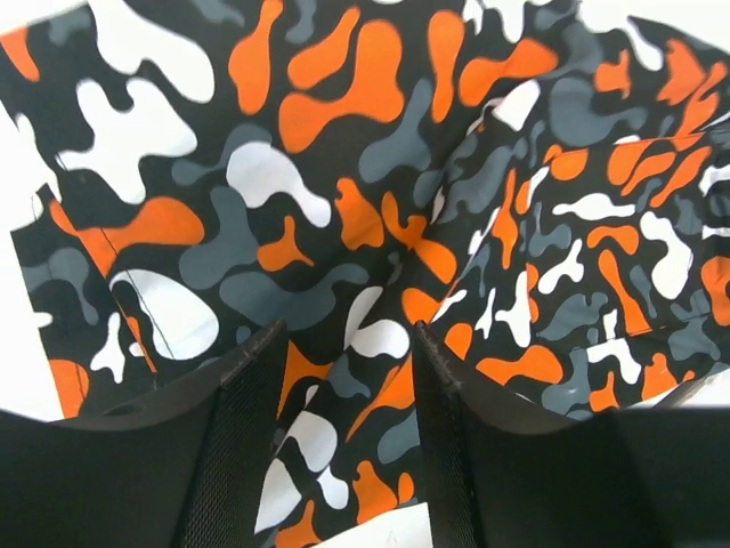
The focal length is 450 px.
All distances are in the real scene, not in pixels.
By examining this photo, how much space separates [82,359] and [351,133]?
0.157m

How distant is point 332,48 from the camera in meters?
0.194

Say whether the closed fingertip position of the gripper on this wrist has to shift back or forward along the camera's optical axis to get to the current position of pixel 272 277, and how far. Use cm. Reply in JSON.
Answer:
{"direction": "forward", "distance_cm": 7.0}

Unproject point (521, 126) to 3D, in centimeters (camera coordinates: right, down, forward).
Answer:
(8.1, -7.9, 23.2)

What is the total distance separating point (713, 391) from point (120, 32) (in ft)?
1.716

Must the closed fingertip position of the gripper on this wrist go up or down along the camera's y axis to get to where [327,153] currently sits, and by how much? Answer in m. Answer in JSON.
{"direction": "up", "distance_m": 0.077}

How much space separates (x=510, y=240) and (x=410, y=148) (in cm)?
8.3

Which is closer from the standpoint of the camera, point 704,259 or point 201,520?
point 201,520

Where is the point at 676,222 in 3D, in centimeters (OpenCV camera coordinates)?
(21.4, -3.9, 30.4)

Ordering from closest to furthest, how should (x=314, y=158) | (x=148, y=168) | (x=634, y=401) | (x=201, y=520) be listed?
(x=201, y=520) < (x=148, y=168) < (x=314, y=158) < (x=634, y=401)

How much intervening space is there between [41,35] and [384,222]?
0.160 meters

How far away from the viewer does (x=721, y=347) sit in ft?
1.013

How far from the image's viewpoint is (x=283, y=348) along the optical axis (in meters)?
0.138

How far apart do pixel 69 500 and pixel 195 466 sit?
0.98 inches

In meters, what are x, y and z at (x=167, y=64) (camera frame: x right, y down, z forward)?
(-0.077, -0.084, 0.174)

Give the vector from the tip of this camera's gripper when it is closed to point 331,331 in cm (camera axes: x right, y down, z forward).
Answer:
(-1.2, 1.1, 8.6)

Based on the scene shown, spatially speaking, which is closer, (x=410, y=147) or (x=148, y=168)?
(x=148, y=168)

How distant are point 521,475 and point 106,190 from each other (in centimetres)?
18.6

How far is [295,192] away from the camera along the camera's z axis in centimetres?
21.5

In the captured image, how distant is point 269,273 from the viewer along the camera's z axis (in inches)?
8.59

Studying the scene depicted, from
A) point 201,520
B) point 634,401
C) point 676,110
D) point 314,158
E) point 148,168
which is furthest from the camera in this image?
point 634,401

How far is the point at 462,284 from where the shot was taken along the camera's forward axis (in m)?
0.252

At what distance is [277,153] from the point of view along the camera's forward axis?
0.205 metres

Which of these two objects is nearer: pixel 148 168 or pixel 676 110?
pixel 148 168

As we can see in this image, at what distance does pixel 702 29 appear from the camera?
330mm

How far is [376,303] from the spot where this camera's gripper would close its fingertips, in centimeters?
5.5

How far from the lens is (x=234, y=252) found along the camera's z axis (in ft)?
0.687
